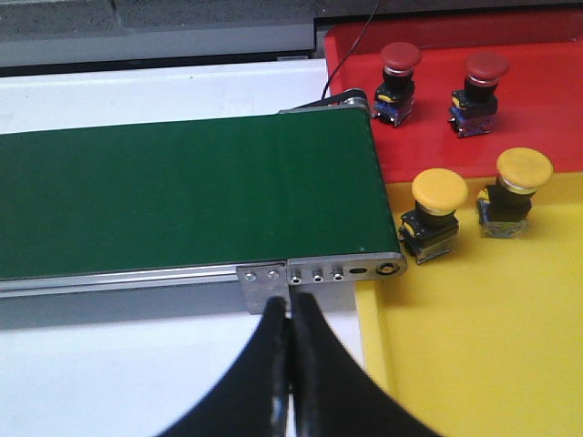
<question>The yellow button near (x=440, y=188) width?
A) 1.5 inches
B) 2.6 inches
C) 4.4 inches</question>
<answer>A</answer>
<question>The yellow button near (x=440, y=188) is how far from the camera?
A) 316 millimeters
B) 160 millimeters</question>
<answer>A</answer>
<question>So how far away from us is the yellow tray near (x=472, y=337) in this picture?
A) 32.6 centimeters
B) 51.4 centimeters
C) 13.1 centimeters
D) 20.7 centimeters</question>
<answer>A</answer>
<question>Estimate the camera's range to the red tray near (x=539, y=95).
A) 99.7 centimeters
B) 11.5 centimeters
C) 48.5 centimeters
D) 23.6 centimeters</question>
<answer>C</answer>
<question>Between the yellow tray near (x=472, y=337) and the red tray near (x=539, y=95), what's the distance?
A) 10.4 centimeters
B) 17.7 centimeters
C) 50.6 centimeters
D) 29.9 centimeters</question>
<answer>D</answer>
